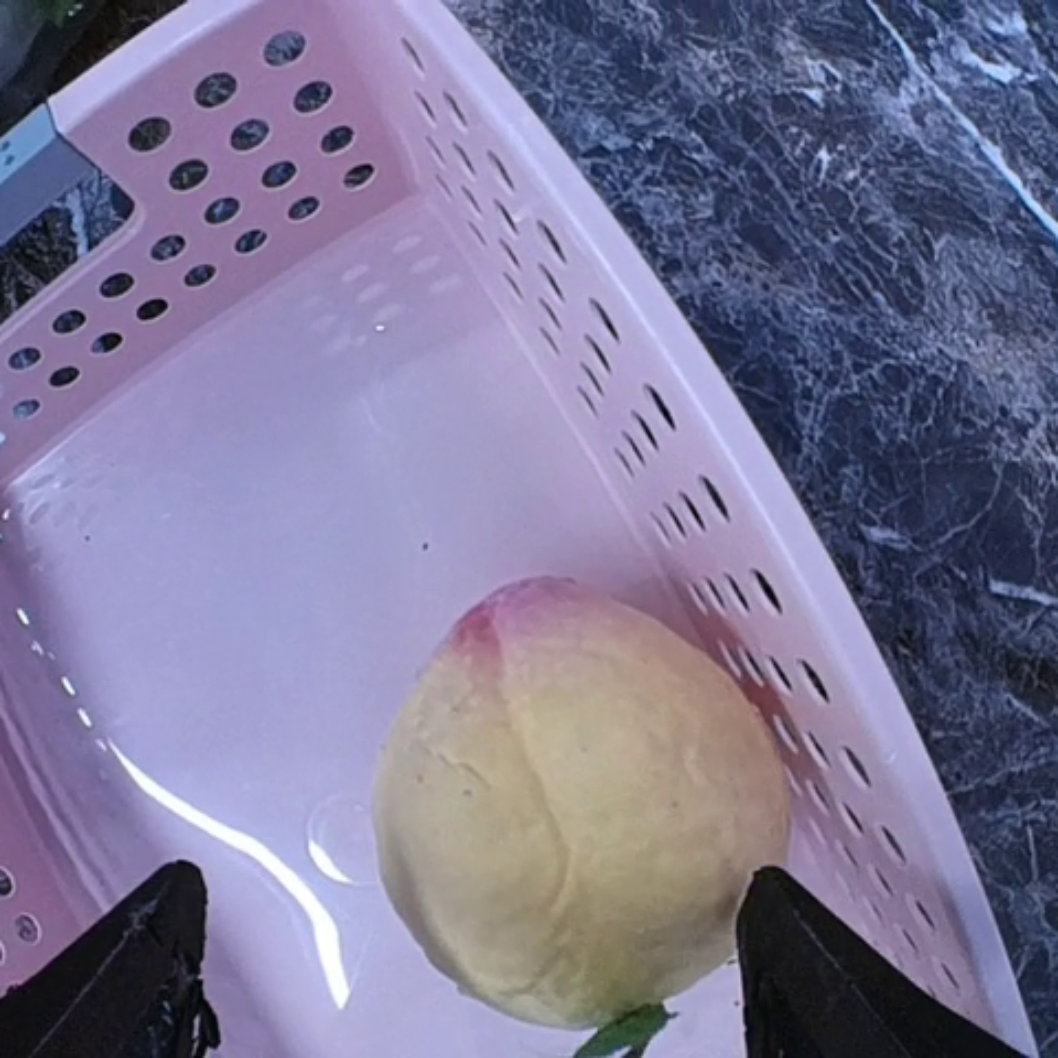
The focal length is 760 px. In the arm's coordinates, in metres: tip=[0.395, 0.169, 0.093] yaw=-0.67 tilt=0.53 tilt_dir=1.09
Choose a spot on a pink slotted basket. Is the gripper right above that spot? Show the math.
Pink slotted basket: pixel (122, 594)
Where the gripper would land: (478, 896)
Error right in the picture ~ -0.102 m
Error up in the picture ~ 0.042 m
Picture right, in the arm's axes = (cos(yaw), sin(yaw)) = (cos(-0.67), sin(-0.67)) = (0.784, -0.621)
Picture up, in the arm's axes = (-sin(yaw), cos(yaw)) = (0.621, 0.784)
Move = error right * picture right + error up * picture up = -0.102 * (0.784, -0.621) + 0.042 * (0.621, 0.784) = (-0.054, 0.096) m
Goal = tip + move = (0.395, 0.169) + (-0.054, 0.096) = (0.341, 0.265) m
Distance to move = sqrt((-0.054)**2 + 0.096**2) = 0.110 m
Lined up (within 0.02 m)? 0.110 >= 0.02, so no
